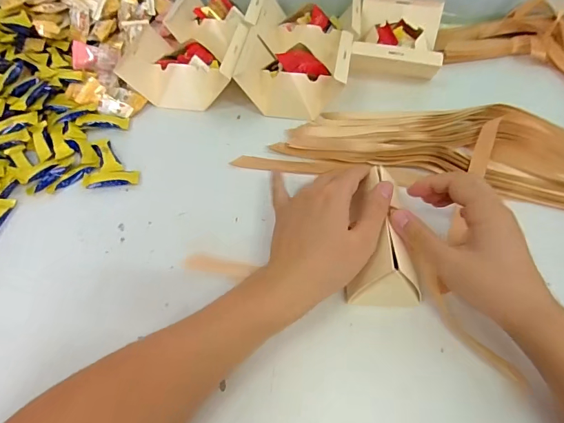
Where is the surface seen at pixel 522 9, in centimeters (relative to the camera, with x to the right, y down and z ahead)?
(37.5, -31.3, 60.4)

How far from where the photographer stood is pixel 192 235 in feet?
1.444

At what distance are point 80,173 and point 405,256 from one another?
39.8 cm

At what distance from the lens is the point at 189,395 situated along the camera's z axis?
0.316 m

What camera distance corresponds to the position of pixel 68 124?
53.1cm

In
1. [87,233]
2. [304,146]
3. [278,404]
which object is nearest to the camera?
[278,404]

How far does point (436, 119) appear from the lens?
54.2 cm

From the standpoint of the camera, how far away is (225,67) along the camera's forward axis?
525 mm

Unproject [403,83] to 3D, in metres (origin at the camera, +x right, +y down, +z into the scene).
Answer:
(0.181, -0.192, 0.583)

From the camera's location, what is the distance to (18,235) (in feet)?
1.437

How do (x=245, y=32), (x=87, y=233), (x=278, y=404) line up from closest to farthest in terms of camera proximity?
1. (x=278, y=404)
2. (x=87, y=233)
3. (x=245, y=32)

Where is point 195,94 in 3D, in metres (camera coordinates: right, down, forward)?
(-0.124, -0.169, 0.559)

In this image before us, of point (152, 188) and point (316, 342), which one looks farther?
point (152, 188)

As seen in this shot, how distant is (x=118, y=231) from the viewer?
0.443 metres

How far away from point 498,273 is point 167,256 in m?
0.319

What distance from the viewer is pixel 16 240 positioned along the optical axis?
0.434m

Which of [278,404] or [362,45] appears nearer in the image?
[278,404]

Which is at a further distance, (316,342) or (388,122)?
(388,122)

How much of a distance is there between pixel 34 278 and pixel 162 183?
0.170 meters

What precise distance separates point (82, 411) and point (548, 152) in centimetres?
56.6

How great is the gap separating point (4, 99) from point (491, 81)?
0.689 m

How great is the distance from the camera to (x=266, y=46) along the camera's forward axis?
0.597 meters

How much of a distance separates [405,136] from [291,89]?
169 mm
